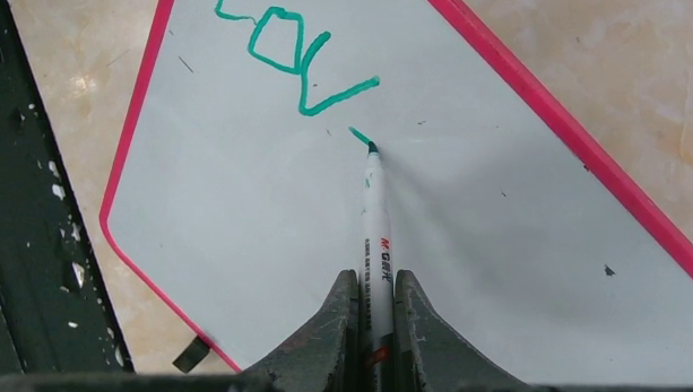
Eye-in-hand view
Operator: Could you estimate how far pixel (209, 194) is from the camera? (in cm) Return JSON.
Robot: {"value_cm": 25.0}
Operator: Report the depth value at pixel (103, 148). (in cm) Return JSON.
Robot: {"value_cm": 37.2}
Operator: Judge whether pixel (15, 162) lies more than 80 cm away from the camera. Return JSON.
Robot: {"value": false}
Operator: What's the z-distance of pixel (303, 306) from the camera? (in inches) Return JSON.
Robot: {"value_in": 10.1}
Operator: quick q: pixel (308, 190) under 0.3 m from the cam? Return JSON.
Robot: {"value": true}
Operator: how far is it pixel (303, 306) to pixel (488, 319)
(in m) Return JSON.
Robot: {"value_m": 0.103}
